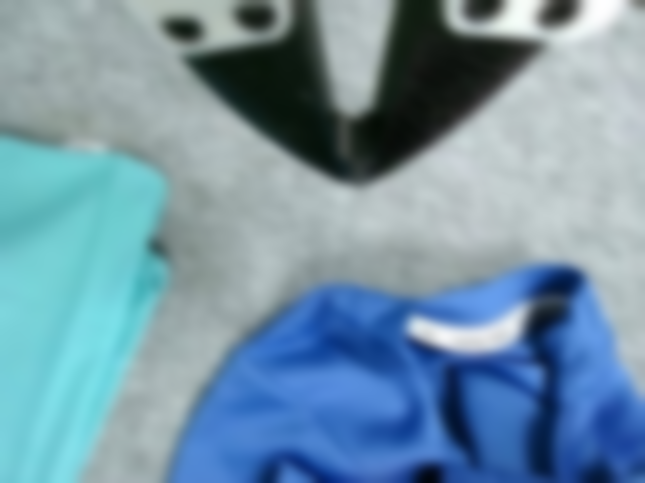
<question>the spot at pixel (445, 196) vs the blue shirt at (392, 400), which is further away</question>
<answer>the spot at pixel (445, 196)</answer>
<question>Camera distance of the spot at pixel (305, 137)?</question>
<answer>112 mm</answer>
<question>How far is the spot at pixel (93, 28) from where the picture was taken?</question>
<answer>190 mm</answer>
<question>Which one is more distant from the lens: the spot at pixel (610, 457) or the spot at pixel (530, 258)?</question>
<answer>the spot at pixel (530, 258)</answer>
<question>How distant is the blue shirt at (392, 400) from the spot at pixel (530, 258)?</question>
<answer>89 mm</answer>
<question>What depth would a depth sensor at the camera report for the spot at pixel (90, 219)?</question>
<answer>154 mm</answer>
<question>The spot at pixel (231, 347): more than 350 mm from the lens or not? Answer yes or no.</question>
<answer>no</answer>
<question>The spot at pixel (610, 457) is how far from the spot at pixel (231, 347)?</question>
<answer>136 mm</answer>
